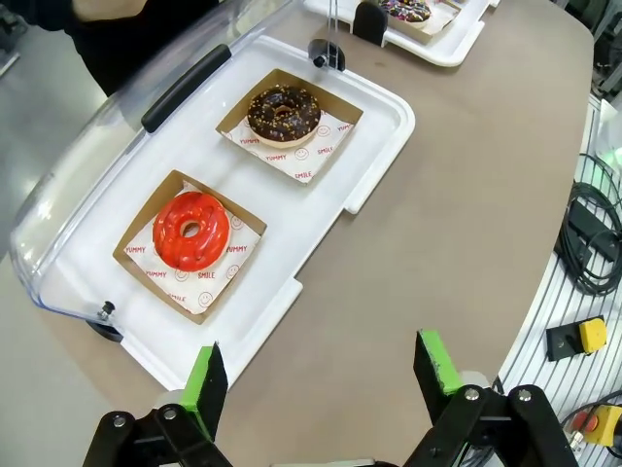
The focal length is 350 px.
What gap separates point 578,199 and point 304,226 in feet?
1.937

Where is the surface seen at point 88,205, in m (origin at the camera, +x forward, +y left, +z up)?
(0.230, 0.168, 0.025)

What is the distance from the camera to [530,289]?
38.7 cm

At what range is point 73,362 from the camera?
1.187 feet

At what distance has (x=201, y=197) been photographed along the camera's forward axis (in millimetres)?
380

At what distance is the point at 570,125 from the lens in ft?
1.532

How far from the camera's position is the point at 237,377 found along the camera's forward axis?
36.0 cm

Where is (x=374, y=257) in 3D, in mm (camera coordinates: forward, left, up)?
(400, -74, -22)

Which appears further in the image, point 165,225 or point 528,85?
point 528,85

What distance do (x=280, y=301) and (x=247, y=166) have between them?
0.175 metres

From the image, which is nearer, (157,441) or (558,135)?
(157,441)

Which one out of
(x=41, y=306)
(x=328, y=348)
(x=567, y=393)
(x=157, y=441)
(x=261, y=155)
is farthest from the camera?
(x=567, y=393)

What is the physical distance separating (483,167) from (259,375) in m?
0.390

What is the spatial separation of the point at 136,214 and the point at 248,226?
153 millimetres

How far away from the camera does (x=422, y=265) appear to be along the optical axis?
1.302 ft

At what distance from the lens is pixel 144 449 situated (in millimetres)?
83

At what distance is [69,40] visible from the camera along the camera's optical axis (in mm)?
1825
